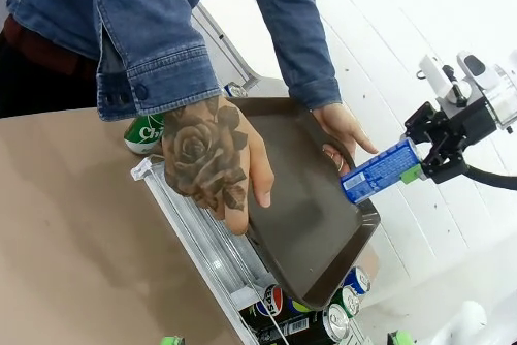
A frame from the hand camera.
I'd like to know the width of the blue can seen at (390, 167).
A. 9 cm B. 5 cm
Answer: B.
